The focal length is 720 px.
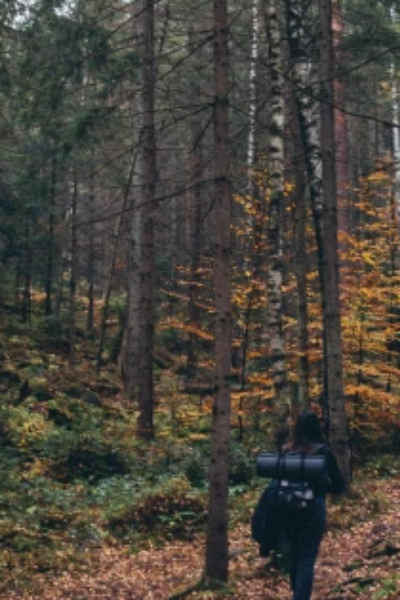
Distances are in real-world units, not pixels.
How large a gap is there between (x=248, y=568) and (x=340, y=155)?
12.4m

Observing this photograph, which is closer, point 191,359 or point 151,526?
point 151,526

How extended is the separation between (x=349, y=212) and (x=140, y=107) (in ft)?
21.2

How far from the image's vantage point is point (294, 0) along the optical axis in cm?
1349

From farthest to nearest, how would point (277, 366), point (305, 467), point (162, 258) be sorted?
1. point (162, 258)
2. point (277, 366)
3. point (305, 467)

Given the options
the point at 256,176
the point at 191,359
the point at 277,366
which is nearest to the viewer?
the point at 277,366

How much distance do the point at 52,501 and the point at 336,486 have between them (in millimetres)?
7296

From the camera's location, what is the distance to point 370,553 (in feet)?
32.5

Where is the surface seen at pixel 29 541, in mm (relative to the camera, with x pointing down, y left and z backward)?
(3878, 2718, -11666)

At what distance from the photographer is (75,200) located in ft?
89.3

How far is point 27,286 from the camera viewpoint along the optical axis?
1056 inches

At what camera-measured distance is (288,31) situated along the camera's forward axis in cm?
1315

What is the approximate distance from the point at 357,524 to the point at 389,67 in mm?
14563

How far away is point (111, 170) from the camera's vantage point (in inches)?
1061

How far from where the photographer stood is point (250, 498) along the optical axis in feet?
45.7

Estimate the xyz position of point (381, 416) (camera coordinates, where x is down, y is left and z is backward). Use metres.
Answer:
(2.66, -4.17, -16.37)

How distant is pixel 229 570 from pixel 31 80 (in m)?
10.4

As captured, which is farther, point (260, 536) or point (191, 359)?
point (191, 359)

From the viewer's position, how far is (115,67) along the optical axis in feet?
53.4

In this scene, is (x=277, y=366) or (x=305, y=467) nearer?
(x=305, y=467)

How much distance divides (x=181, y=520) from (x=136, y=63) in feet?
30.8

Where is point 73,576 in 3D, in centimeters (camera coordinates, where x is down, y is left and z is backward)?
(419, 191, -1102)

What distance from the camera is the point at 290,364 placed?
62.6 feet
